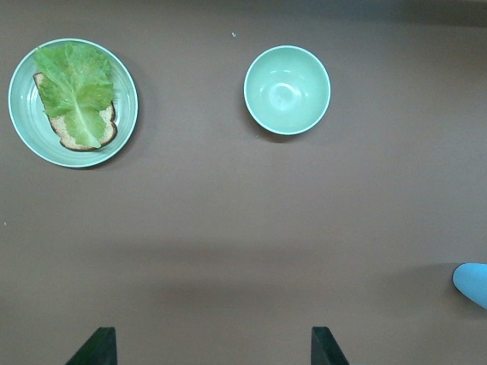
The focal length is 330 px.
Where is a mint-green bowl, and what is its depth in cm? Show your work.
Position in the image: (287, 91)
Opposite edges: (287, 45), (287, 135)
Size in pixels = 135 − 45 = 90 px
Physical size ≈ 13.6 cm
Distance from the camera = focal length × physical size / size in pixels = 330 × 13.6 / 90 = 49.9 cm
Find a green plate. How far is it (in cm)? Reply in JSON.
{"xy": [20, 128], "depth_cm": 52.0}
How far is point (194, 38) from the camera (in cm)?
54.4
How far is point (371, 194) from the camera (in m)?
0.582
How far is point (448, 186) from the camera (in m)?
0.588
